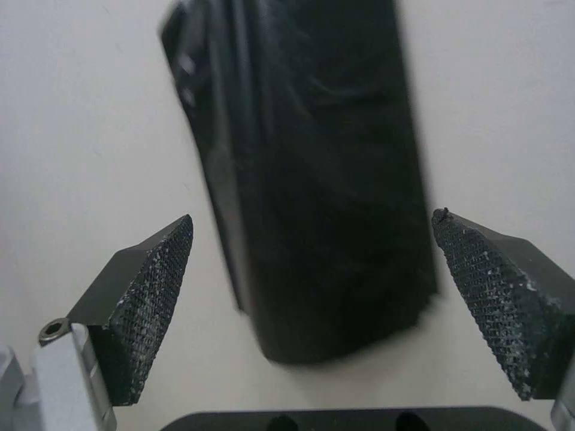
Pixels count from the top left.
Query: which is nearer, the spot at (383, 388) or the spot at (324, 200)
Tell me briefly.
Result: Looks like the spot at (324, 200).
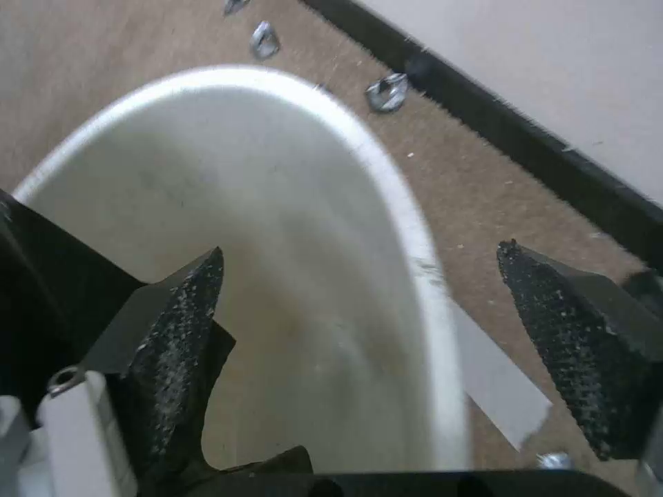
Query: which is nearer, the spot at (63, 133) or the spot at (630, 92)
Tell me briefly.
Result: Looks like the spot at (630, 92).
